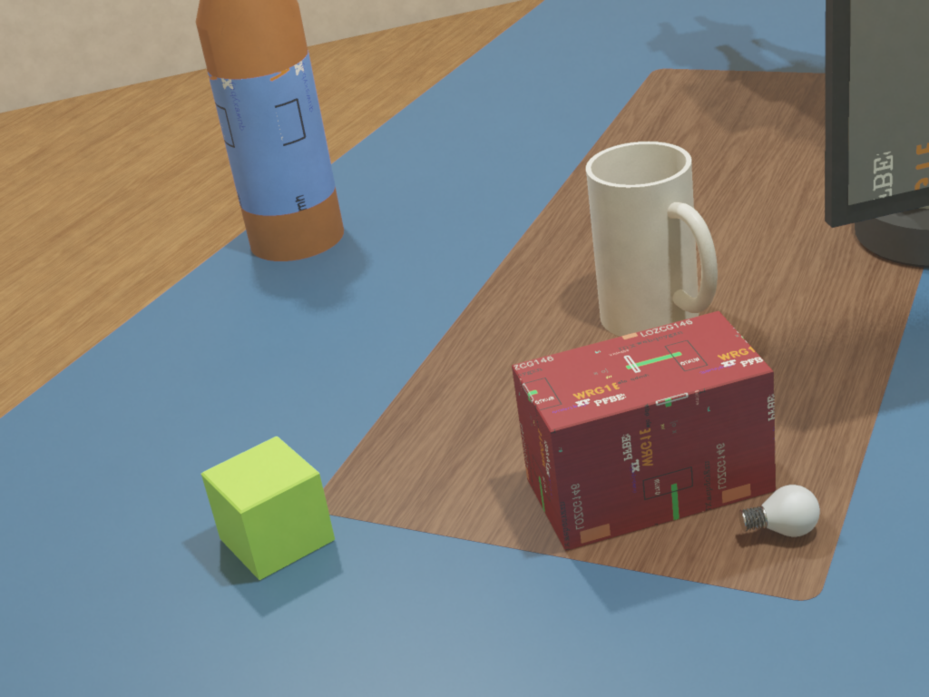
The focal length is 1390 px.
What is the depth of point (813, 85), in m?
1.228
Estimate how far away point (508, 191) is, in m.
1.131
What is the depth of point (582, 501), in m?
0.731
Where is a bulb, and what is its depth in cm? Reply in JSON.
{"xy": [784, 512], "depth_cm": 71.6}
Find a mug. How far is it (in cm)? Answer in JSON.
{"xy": [648, 238], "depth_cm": 87.2}
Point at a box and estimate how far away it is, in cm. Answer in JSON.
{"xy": [646, 428], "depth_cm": 71.8}
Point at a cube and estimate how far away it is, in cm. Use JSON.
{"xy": [268, 506], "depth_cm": 74.2}
